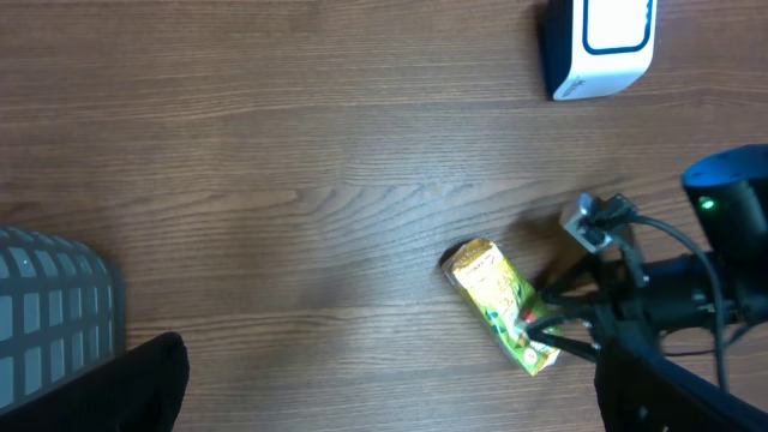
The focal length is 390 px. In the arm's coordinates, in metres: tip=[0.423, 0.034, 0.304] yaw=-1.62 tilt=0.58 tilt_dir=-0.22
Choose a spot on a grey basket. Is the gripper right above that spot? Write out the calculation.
Grey basket: at (63, 310)
Where the gripper would land: (350, 283)
Error right in the image ≈ -0.212 m
Error up in the image ≈ -0.014 m
Image right, in the arm's axes = (cos(yaw), sin(yaw)) = (cos(-1.62), sin(-1.62)) = (-0.049, -0.999)
Image up, in the arm's axes = (-sin(yaw), cos(yaw)) = (0.999, -0.049)
Move = error right × image right + error up × image up = -0.212 × (-0.049, -0.999) + (-0.014) × (0.999, -0.049) = (-0.004, 0.212) m
New position = tip + move = (0.423, 0.034) + (-0.004, 0.212) = (0.419, 0.246) m
Distance to move = √((-0.004)² + 0.212²) = 0.212 m
Lined up (within 0.02 m)? 0.212 ≥ 0.02, so no
